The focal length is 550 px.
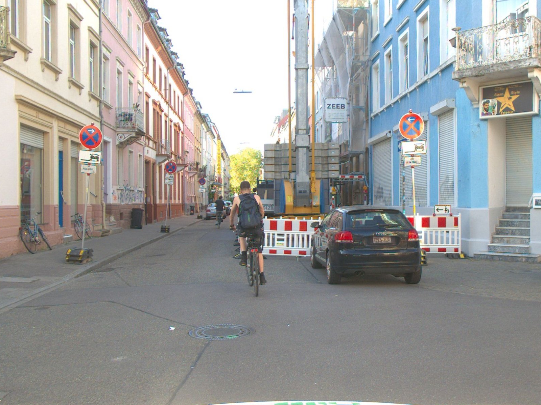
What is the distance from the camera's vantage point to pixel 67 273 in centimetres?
1261

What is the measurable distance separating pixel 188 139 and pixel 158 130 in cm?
1957

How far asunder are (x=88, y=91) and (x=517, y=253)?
1640cm

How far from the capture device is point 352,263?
380 inches

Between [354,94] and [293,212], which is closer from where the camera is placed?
[293,212]

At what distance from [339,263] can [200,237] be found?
49.3ft

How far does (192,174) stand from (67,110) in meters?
39.2

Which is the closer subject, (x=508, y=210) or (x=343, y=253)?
(x=343, y=253)

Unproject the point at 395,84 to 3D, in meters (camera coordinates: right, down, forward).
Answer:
(4.89, -4.42, 21.24)

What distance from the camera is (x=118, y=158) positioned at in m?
26.2

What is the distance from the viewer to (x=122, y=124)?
27278 millimetres

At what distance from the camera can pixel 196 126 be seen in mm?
68682

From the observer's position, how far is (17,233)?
48.5 feet

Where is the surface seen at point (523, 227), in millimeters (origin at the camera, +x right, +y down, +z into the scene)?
(6287, 602, 13353)

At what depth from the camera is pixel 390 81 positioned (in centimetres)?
2252

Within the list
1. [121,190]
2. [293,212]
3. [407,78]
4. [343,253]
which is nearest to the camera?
[343,253]

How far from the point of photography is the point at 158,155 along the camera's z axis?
37391 mm

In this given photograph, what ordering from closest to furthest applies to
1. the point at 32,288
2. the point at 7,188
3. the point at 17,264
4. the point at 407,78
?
1. the point at 32,288
2. the point at 17,264
3. the point at 7,188
4. the point at 407,78

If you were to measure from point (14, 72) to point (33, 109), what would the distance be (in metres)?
1.52

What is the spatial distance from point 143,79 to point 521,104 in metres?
24.5

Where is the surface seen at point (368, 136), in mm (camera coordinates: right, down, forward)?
(4700, -3020, 26103)

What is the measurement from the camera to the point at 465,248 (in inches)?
556

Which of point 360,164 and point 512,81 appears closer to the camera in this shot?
point 512,81
